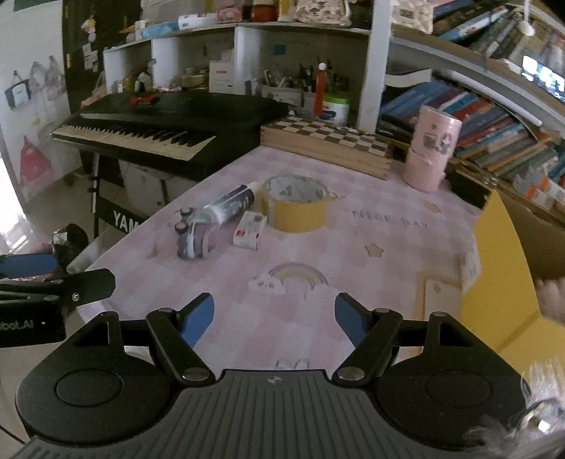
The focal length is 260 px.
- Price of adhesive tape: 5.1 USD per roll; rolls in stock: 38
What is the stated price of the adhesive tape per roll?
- 5.1 USD
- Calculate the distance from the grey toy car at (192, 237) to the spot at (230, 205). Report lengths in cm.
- Roughly 7.9 cm.
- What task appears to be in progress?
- A gripper appears to be positioned to pick up or sort the small items on the table.
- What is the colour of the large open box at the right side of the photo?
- Yellow
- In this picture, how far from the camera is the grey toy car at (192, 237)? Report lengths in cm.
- It's roughly 27.6 cm from the lens.
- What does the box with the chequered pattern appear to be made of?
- It appears to be made of wood.
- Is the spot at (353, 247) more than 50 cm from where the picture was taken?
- No.
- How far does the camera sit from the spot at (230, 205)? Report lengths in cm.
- Depth: 33.6 cm.
